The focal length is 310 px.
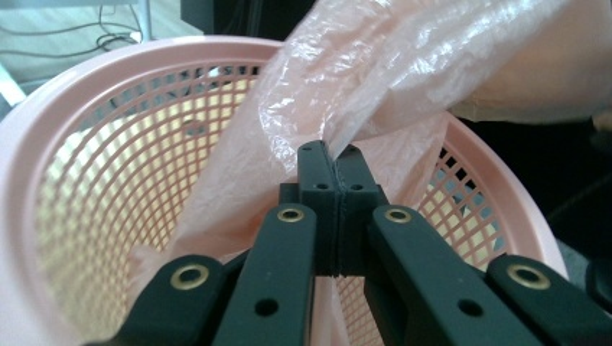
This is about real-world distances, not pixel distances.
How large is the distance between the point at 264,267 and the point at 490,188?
0.19 m

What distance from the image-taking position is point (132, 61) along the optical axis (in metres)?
0.19

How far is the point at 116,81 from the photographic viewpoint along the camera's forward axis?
0.609 ft

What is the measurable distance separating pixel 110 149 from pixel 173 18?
96.97 inches

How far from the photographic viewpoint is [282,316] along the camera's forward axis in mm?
49

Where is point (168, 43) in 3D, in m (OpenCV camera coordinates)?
(-0.094, -0.088, 0.212)

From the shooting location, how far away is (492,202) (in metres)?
0.20

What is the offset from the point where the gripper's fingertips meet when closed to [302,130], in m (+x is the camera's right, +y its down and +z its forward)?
(-0.012, -0.022, 0.038)

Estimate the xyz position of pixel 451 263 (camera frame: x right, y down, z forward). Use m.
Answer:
(0.028, 0.018, 0.061)

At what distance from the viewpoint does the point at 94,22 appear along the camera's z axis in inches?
75.45

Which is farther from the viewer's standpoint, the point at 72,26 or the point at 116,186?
the point at 72,26

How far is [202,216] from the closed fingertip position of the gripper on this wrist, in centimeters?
6.3

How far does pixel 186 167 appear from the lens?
0.27 metres

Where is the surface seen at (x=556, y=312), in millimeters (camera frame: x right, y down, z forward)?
(41, 23, 51)

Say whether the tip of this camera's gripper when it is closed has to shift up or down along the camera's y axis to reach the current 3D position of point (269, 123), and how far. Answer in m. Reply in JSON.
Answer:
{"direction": "up", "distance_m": 0.026}

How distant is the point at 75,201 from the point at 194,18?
209.6 cm

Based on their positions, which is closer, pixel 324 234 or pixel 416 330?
pixel 416 330

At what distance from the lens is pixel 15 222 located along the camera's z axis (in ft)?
0.35

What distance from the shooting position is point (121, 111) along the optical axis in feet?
0.65

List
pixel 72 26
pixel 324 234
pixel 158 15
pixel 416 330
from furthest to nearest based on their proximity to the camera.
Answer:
pixel 158 15
pixel 72 26
pixel 324 234
pixel 416 330

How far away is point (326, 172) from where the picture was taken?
0.315 feet

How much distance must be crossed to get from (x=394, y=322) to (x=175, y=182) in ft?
0.79

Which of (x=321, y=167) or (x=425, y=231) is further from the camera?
(x=321, y=167)

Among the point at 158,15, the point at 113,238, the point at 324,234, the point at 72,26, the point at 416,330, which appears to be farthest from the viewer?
the point at 158,15

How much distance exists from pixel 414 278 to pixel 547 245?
0.15 m

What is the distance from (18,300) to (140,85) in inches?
5.80

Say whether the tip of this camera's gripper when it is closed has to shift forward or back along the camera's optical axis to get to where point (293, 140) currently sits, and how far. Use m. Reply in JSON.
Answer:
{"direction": "forward", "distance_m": 0.033}
